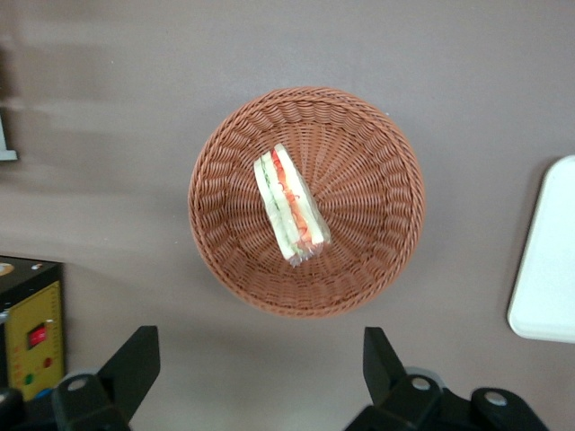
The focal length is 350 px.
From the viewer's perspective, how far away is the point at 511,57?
438 millimetres

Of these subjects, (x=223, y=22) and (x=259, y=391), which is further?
(x=259, y=391)

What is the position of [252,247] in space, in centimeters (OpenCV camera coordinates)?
(-5.3, 3.8, 49.0)

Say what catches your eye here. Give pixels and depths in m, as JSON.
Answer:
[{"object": "basket", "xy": [377, 145], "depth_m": 0.434}]

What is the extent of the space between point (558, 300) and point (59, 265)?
0.73 meters

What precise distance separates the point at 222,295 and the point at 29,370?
0.895 feet

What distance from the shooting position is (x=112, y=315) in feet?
1.75

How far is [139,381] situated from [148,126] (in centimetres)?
41.3

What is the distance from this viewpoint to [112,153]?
1.576 ft

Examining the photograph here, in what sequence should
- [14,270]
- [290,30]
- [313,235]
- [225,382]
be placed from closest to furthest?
1. [313,235]
2. [290,30]
3. [14,270]
4. [225,382]

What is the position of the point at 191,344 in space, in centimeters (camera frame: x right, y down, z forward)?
(-15.3, 19.4, 54.2)

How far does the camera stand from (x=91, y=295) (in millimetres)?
529

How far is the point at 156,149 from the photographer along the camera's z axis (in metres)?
0.48

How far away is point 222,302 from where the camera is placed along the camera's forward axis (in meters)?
0.52

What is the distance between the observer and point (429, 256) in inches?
19.65

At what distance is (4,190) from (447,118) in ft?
2.05

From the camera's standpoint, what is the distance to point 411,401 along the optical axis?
9.6 cm

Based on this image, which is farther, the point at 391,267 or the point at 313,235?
the point at 391,267
